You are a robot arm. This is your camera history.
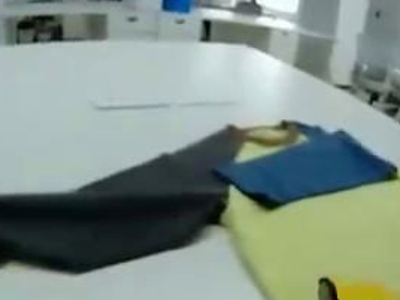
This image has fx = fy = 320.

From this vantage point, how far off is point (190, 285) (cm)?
24.4 centimeters
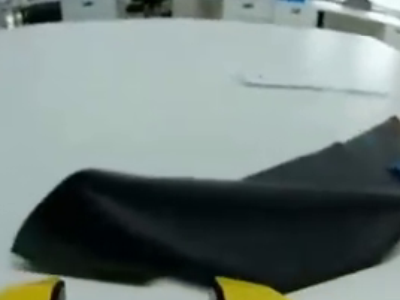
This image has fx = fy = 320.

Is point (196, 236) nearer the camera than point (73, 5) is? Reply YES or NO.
YES
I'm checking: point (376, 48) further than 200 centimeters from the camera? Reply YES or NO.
NO
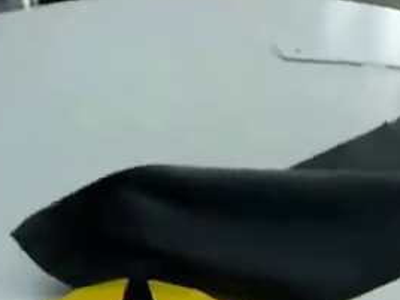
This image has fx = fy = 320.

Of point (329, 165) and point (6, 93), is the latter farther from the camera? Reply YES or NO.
YES
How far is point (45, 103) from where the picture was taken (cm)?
30.5 centimeters
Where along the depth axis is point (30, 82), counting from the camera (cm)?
35.3 centimeters
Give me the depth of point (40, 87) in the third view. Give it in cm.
34.0 centimeters
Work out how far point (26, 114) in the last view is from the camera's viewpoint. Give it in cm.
28.7 centimeters
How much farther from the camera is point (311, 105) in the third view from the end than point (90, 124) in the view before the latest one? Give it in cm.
38.6 centimeters
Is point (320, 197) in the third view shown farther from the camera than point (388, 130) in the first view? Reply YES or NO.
NO
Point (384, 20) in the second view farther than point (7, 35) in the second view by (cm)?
176.2 centimeters
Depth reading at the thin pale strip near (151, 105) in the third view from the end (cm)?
54.6 centimeters
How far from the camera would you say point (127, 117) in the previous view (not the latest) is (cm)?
33.5 centimeters
